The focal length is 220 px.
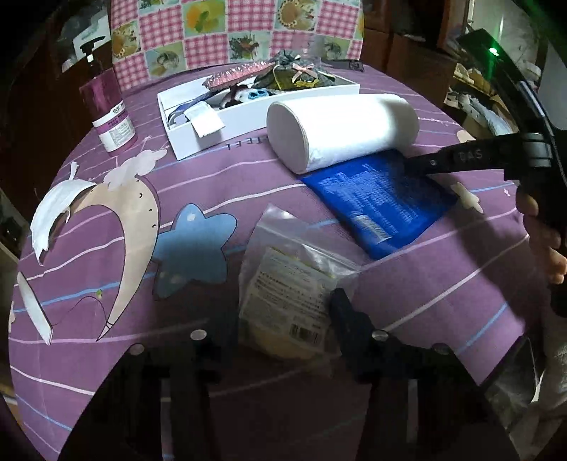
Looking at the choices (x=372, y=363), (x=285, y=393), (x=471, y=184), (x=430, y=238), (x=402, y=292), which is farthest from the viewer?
(x=471, y=184)

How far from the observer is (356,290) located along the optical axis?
0.130 metres

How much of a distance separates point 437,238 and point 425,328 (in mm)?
79

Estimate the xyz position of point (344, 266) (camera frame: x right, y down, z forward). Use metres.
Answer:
(0.036, 0.019, 0.137)

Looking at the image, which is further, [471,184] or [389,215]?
[471,184]

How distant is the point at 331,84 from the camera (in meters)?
0.265

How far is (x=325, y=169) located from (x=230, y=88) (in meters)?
0.182

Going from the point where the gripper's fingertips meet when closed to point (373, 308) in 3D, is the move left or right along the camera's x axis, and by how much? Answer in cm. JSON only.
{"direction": "right", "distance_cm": 5.3}

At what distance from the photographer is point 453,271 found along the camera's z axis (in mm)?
136

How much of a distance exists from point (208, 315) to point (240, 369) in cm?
3.9

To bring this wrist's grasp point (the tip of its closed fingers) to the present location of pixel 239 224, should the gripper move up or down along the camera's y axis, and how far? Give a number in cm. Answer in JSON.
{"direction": "up", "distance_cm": 4.4}

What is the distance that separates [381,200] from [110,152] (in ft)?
1.172

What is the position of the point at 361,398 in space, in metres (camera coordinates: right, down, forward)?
(0.042, 0.092, 0.094)

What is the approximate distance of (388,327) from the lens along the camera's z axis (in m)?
0.116

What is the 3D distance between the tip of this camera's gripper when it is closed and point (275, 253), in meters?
0.026

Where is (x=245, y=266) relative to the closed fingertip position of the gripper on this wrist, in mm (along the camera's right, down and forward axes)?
(-27, -17, 5)

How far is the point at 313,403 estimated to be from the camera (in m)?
0.094

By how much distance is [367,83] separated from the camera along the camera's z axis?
37.6cm

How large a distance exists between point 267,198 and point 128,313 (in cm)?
14.0

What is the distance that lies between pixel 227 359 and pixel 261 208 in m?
0.118

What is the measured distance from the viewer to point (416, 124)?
0.172m

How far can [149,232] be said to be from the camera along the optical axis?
0.154m

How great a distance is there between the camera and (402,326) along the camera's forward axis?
116mm

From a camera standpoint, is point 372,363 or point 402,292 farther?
point 402,292

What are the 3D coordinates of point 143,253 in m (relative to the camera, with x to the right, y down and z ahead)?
(-0.115, 0.012, 0.144)

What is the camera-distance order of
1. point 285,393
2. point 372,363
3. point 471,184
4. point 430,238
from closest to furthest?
point 372,363
point 285,393
point 430,238
point 471,184
